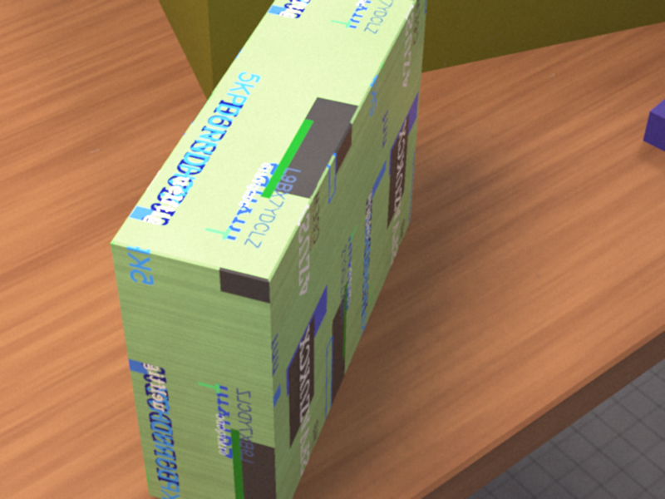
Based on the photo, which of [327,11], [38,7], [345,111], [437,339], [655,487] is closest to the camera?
[345,111]

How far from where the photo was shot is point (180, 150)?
0.454 m

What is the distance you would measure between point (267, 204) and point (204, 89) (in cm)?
30.3

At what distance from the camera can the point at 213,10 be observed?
26.08 inches

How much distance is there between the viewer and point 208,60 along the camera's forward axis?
692 mm

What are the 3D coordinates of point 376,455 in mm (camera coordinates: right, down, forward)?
(19, 90, 536)

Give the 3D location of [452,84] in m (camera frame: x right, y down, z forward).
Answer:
(0.072, -0.099, 0.736)

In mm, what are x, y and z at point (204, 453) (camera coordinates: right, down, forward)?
(-50, 81, 485)

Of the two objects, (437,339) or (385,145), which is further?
(437,339)

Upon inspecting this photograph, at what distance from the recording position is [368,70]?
1.614 feet

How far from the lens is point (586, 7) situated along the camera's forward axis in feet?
2.482

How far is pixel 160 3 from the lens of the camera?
793 millimetres

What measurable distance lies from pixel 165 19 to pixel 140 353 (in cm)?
37.9

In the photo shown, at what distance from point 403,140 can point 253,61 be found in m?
0.107

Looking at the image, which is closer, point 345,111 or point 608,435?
point 345,111

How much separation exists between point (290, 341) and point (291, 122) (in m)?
0.083

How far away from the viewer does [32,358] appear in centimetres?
57.4

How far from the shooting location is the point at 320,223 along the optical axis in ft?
1.493

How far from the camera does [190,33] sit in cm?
72.2

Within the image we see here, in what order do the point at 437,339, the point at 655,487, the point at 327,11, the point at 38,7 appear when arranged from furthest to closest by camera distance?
the point at 655,487, the point at 38,7, the point at 437,339, the point at 327,11

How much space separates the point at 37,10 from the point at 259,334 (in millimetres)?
439

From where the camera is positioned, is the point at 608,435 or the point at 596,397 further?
the point at 608,435

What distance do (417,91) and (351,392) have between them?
0.145 meters
